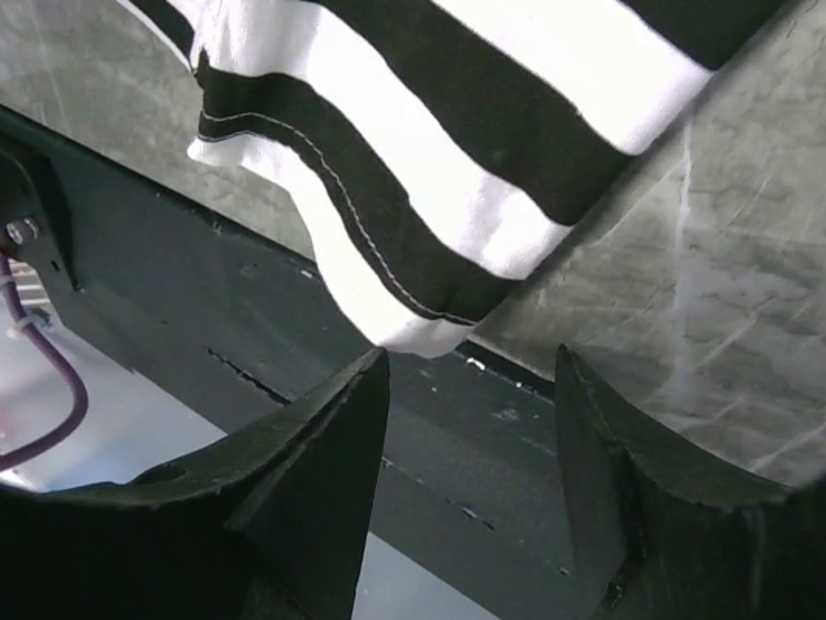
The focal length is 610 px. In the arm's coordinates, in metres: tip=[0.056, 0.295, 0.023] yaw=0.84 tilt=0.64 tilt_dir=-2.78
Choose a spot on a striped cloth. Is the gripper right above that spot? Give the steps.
Striped cloth: at (443, 84)
Going straight down, the gripper lands at: (500, 337)
Offset right in the picture ~ -0.005 m
Offset up in the picture ~ 0.067 m
Picture right, in the arm's axes = (cos(yaw), sin(yaw)) = (cos(0.84), sin(0.84)) = (0.667, 0.745)
Picture up, in the arm's axes = (-sin(yaw), cos(yaw)) = (-0.745, 0.667)
Move = offset right * picture right + offset up * picture up = -0.005 * (0.667, 0.745) + 0.067 * (-0.745, 0.667) = (-0.053, 0.041) m
Goal = tip + move = (0.056, 0.295) + (-0.053, 0.041) = (0.003, 0.336) m
Length of the move = sqrt((-0.053)**2 + 0.041**2) = 0.067 m
Lined up (within 0.02 m)? 0.067 >= 0.02, so no
